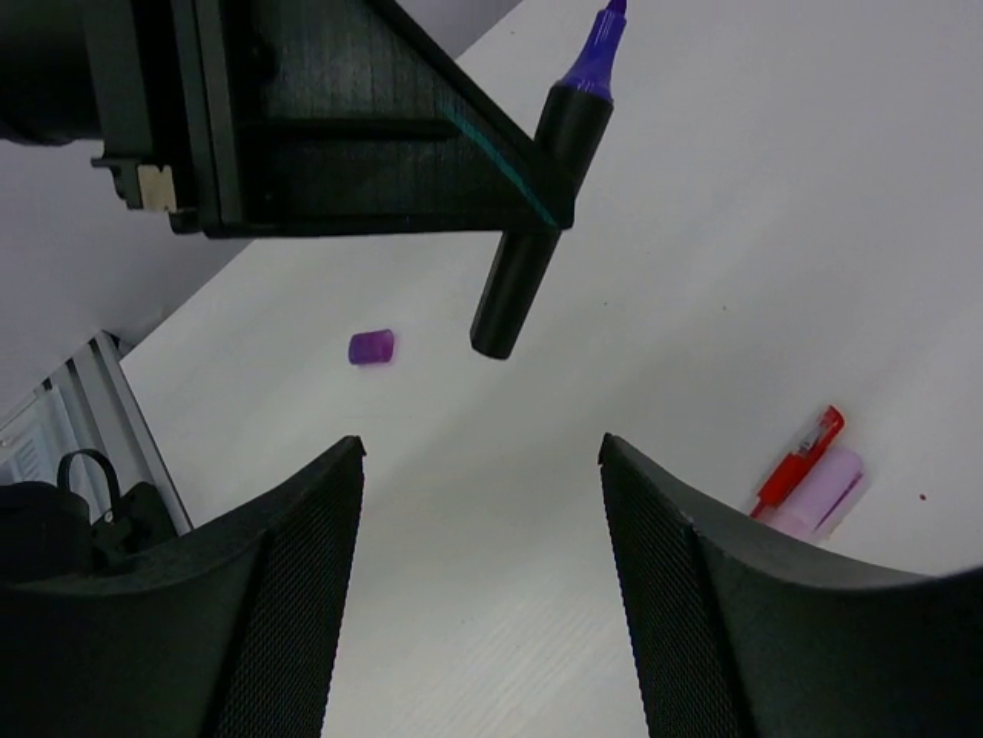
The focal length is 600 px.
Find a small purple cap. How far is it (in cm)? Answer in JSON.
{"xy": [374, 346], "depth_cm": 44.9}
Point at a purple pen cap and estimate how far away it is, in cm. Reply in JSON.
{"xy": [589, 76], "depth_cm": 14.6}
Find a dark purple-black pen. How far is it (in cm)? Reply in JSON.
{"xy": [578, 108], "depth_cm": 14.6}
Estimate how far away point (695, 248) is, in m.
0.407
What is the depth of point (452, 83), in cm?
13.8
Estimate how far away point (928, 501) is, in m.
0.294
